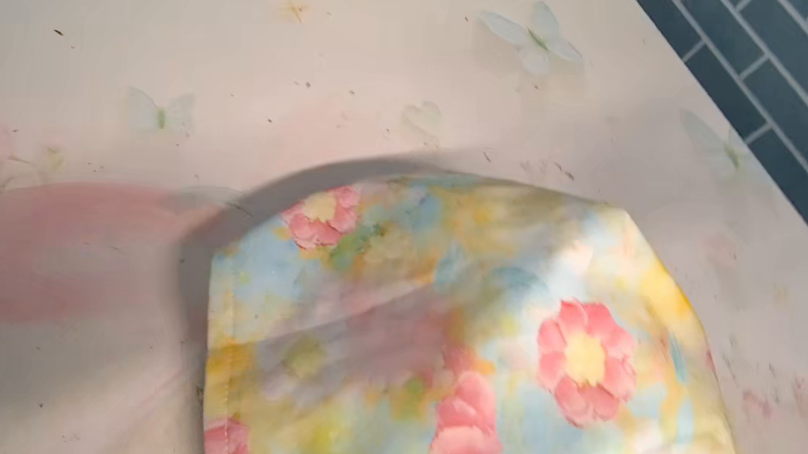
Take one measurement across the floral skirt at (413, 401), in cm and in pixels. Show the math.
Real size ≈ 24.0 cm
Endpoints: (204, 401), (720, 401)
Size in the image = 720 - 204 = 516 px
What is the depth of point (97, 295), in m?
0.267
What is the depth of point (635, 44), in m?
0.594
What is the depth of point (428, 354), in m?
0.225
